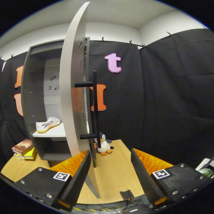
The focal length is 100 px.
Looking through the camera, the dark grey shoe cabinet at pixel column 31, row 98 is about 44.1 centimetres away.
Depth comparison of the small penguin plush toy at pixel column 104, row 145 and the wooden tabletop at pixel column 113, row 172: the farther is the small penguin plush toy.
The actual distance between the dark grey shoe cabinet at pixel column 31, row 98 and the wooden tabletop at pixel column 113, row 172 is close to 70.4 centimetres.
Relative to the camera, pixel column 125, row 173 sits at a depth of 44.6 centimetres.
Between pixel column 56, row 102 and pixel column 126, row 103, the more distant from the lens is pixel column 126, row 103.
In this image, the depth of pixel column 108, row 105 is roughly 97.6 centimetres.
